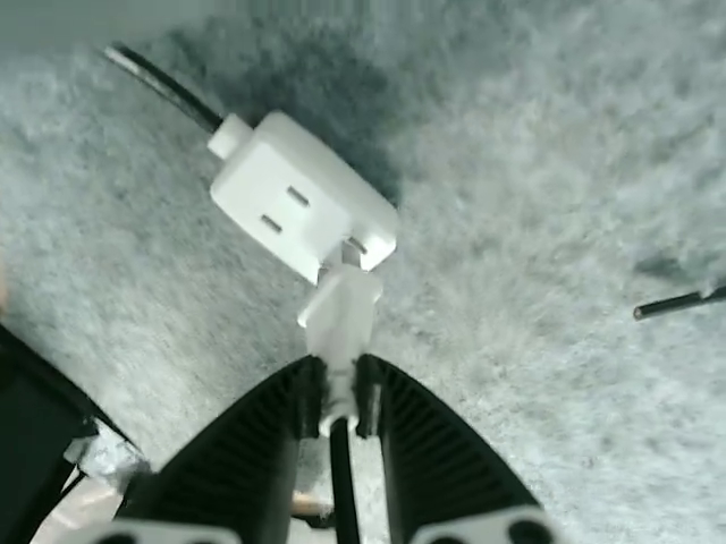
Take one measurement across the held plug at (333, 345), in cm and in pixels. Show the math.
True span ≈ 4.0 cm
Edges: (318, 427), (349, 264)
Span in the image = √((349 - 318)² + (427 - 264)²) = 166 px
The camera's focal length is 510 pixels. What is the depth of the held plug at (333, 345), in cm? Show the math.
Depth = focal length × true span / span in the image = 510 × 4.0 / 166 = 12.3 cm
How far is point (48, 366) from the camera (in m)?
0.209
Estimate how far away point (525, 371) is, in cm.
19.1
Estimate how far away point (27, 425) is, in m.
0.203
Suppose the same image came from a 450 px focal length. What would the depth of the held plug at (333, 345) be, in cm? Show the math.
Depth = focal length × true span / span in the image = 450 × 4.0 / 166 = 10.8 cm
